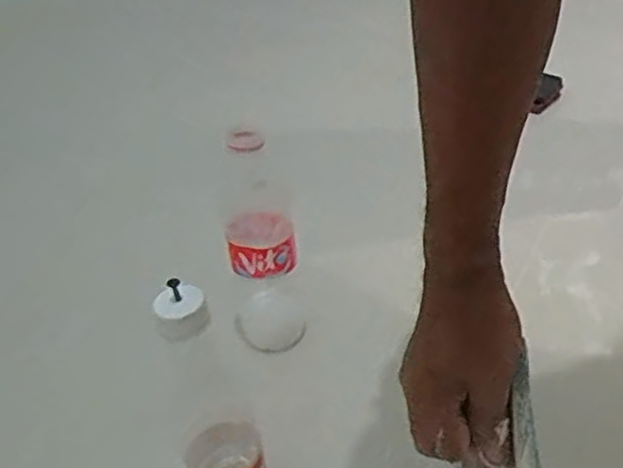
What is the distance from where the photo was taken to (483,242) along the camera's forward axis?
0.447 m

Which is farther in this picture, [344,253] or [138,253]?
[344,253]

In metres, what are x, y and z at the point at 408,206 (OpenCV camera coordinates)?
(0.112, -0.032, 0.801)

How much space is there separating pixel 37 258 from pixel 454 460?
299 millimetres

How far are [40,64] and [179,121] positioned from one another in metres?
0.161

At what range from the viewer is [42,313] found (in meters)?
0.495

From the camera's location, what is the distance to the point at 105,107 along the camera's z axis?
1.632 ft

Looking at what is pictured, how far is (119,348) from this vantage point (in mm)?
563

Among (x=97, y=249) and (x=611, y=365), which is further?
(x=611, y=365)

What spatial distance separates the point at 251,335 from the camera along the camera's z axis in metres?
0.700

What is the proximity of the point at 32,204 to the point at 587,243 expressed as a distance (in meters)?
0.600

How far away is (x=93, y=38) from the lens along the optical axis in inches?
18.17

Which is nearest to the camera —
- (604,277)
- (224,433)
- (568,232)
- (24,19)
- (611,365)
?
(24,19)

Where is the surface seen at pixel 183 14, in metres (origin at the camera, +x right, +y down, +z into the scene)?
(-0.092, -0.161, 0.544)

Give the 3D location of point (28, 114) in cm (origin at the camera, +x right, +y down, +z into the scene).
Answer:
(-15.7, -6.7, 43.0)

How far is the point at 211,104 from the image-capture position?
1.975 ft

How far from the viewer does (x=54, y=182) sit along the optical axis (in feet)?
1.556

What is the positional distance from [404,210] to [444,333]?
1.212ft

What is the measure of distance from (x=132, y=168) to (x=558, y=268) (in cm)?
47.0

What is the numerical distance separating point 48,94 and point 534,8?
290 millimetres

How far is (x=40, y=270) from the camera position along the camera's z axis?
1.597 ft

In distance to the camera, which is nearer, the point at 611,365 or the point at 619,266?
the point at 611,365

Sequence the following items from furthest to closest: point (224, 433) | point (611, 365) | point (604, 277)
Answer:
point (604, 277)
point (611, 365)
point (224, 433)
